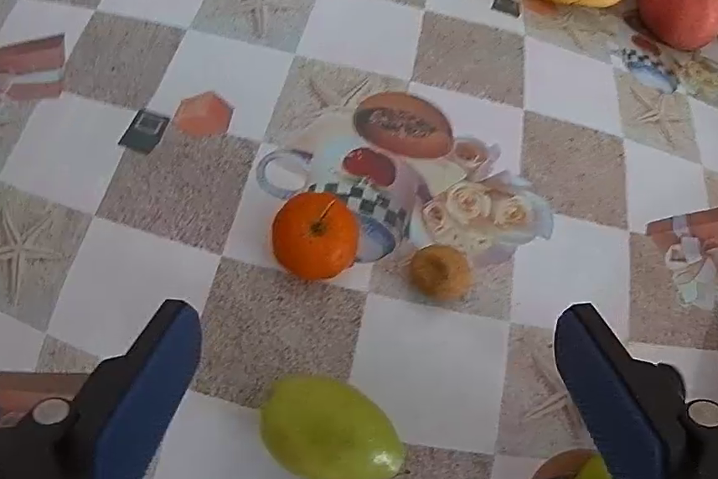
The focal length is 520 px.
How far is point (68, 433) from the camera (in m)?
0.06
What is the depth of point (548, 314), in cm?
22.5
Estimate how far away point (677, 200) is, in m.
0.27
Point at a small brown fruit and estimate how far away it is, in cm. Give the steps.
Location: (438, 271)
Edge pixels: (406, 274), (474, 274)
Size in pixels = 474 - 406 = 68 px
Actual size: about 2.9 cm
Depth = focal length * actual size / size in pixels = 520 * 2.9 / 68 = 22.2 cm
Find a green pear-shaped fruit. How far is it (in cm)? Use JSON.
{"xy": [332, 430], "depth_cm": 15.6}
